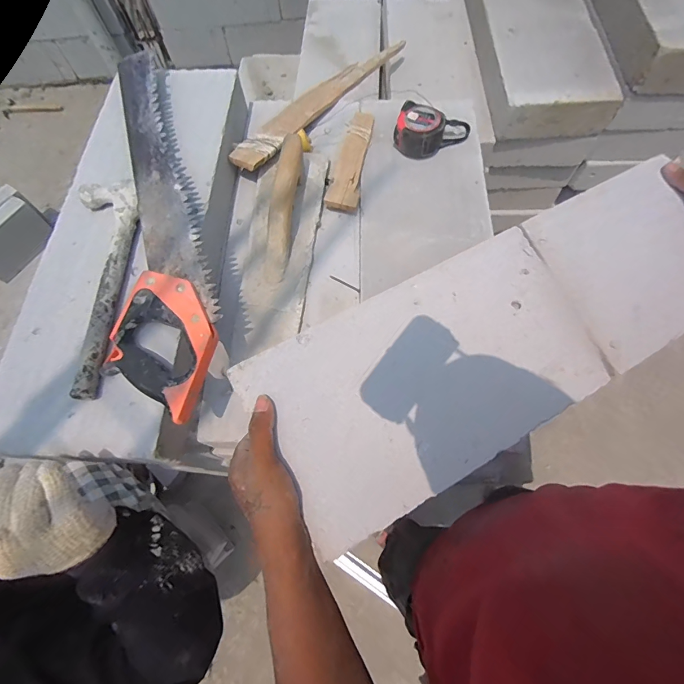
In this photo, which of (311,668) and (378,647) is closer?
(311,668)

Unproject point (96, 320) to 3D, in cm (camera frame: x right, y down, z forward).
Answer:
(-27.1, -2.4, 42.4)

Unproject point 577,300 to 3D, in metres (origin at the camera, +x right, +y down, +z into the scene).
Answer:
(0.263, -0.046, 0.429)

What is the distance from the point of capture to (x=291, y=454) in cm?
35.4

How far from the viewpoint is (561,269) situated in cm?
43.2

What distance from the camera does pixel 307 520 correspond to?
13.54 inches

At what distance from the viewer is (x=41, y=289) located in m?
0.467

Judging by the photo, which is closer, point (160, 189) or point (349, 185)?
point (160, 189)

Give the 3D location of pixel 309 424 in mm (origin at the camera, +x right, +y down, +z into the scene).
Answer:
(-31, 78, 362)

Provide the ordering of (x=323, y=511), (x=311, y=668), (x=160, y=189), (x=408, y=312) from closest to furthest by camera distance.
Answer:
(x=311, y=668) < (x=323, y=511) < (x=408, y=312) < (x=160, y=189)

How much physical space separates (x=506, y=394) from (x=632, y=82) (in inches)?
26.80

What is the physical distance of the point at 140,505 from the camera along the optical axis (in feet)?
2.856

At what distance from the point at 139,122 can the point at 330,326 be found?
431 mm

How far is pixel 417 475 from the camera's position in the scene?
36.4cm

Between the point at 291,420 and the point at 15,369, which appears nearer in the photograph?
the point at 291,420

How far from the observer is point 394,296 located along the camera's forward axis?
1.316 feet

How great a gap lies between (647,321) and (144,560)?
24.12 inches

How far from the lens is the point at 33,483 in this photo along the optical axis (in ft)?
1.048

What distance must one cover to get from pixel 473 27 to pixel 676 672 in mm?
1161

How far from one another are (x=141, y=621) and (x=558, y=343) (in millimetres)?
528

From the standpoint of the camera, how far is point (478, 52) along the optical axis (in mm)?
862

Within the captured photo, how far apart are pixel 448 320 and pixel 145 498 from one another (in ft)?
2.787

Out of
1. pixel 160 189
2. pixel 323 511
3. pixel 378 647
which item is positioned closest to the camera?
pixel 323 511
